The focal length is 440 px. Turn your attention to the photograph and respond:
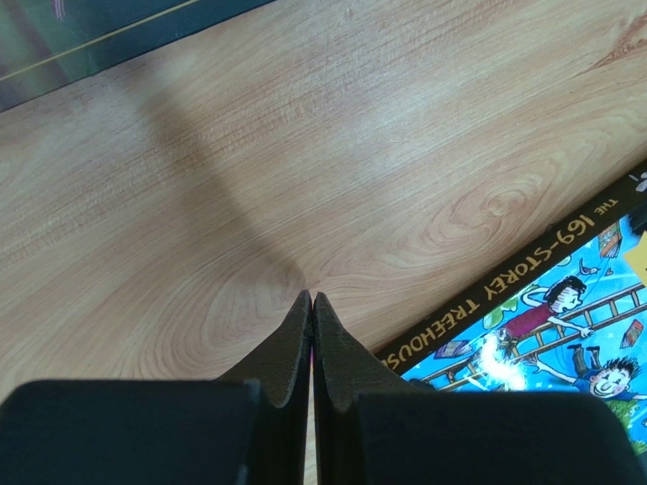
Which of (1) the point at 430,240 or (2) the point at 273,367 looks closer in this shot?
(2) the point at 273,367

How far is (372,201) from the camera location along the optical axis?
14.9 centimetres

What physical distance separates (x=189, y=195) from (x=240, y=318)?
50 mm

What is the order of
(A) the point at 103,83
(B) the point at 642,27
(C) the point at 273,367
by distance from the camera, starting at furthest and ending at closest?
(B) the point at 642,27
(A) the point at 103,83
(C) the point at 273,367

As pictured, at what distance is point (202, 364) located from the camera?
164mm

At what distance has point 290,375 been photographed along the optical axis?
7.9cm

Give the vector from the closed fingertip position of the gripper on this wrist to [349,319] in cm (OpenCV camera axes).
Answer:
(1.4, 1.0, 2.1)

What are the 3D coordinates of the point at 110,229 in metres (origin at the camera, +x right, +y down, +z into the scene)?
(-0.065, -0.004, 0.133)

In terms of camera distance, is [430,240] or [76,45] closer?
[76,45]

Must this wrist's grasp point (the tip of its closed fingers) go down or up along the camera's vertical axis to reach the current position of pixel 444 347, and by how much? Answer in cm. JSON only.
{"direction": "down", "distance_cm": 1.9}

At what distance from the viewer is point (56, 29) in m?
0.098

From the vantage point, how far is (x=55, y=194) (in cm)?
12.4

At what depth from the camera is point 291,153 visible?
0.442 ft

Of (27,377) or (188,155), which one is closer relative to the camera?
(188,155)

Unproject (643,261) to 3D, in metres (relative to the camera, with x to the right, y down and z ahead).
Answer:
(0.120, 0.007, 0.164)

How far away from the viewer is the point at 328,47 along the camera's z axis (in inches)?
4.84

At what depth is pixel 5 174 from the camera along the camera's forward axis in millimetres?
119

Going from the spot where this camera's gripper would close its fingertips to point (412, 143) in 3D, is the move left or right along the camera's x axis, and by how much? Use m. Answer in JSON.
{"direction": "right", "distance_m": 0.032}

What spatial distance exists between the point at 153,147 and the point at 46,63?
0.032 metres

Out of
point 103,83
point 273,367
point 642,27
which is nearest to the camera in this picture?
point 273,367

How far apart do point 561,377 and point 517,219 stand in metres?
0.071

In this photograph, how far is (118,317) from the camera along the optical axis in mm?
147

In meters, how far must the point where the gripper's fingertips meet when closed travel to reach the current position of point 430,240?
0.050

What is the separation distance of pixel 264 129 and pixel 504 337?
11.7 centimetres

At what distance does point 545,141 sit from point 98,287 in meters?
0.159

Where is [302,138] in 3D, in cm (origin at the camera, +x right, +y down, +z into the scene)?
(-0.6, -3.2, 13.3)

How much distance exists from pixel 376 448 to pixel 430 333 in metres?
0.145
